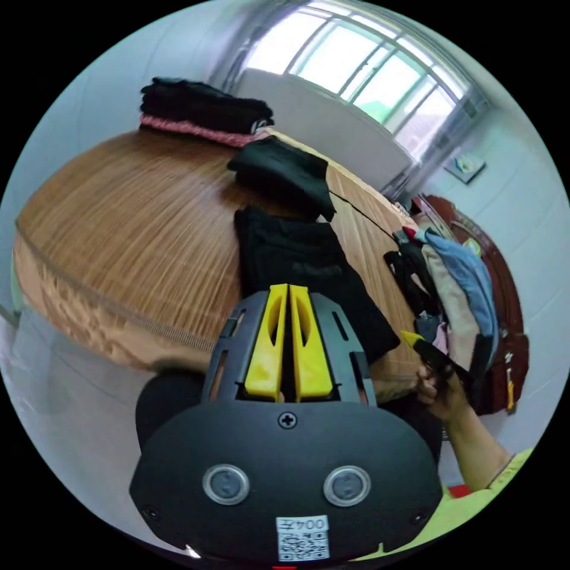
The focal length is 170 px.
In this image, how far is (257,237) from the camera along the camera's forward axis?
41.6 cm

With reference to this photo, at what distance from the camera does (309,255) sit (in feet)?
1.551

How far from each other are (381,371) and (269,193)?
0.749m

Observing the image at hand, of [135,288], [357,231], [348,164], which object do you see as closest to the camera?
[135,288]

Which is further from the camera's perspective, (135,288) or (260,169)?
(260,169)

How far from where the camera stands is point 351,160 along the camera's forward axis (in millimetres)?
2454

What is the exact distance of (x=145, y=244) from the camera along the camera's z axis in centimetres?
30.5

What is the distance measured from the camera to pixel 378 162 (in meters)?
2.359

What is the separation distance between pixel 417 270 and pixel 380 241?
0.314 metres

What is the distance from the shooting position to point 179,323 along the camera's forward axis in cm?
27.3

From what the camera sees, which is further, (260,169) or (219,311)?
(260,169)

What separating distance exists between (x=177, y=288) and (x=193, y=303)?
0.048 metres

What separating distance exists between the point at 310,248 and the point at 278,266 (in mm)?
127

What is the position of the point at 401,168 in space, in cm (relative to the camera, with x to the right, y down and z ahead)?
(228.7, -242.4, 232.8)

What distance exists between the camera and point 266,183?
0.551 metres

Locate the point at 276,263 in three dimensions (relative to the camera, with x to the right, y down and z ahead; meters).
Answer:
(-0.024, -0.066, 0.417)

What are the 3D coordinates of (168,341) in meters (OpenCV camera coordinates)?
(-0.216, 0.093, 0.254)

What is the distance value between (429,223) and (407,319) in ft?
7.551

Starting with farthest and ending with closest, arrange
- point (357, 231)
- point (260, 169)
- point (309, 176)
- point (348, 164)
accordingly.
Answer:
1. point (348, 164)
2. point (357, 231)
3. point (309, 176)
4. point (260, 169)

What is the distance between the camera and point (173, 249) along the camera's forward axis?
338mm

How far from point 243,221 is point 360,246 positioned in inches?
23.01

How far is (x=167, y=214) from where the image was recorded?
373 millimetres
